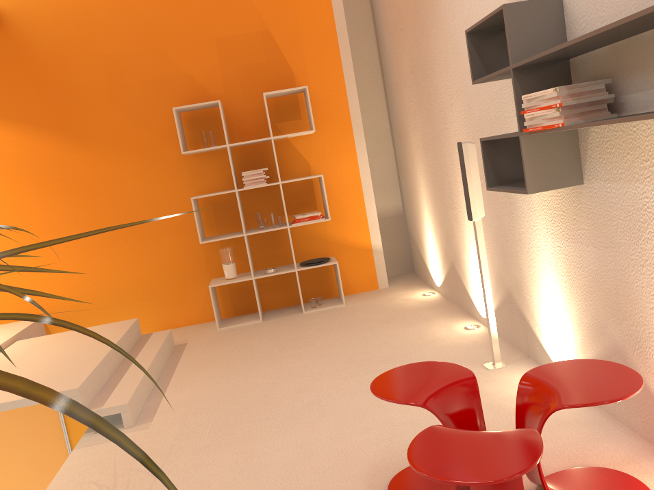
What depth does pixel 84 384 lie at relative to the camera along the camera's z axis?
363cm

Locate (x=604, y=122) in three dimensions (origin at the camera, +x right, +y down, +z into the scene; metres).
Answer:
(0.87, -0.39, 1.91)

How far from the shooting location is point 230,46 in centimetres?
557

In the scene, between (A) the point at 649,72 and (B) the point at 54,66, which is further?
(B) the point at 54,66

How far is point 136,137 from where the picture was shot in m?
5.59

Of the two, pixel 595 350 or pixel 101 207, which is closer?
pixel 595 350

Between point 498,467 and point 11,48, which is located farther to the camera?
point 11,48

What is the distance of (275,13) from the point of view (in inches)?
219

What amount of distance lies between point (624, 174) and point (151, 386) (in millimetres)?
3239

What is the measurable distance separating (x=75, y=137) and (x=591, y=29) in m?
4.61

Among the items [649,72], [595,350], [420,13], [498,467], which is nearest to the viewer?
[498,467]

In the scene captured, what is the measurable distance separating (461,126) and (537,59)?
173 centimetres

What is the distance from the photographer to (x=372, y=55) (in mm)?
6199

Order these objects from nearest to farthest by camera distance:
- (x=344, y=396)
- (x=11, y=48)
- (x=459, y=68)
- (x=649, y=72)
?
(x=649, y=72) → (x=344, y=396) → (x=459, y=68) → (x=11, y=48)

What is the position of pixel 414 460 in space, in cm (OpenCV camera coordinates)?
(25, 63, 177)

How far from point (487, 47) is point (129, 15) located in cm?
374

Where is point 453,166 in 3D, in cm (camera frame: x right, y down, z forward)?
(91, -56, 435)

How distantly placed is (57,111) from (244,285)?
2.32 m

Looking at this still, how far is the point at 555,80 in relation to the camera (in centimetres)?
253

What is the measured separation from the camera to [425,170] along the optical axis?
513cm

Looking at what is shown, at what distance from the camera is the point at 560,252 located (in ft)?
9.62

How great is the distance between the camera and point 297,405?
11.4 ft

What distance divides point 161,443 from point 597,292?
234 centimetres
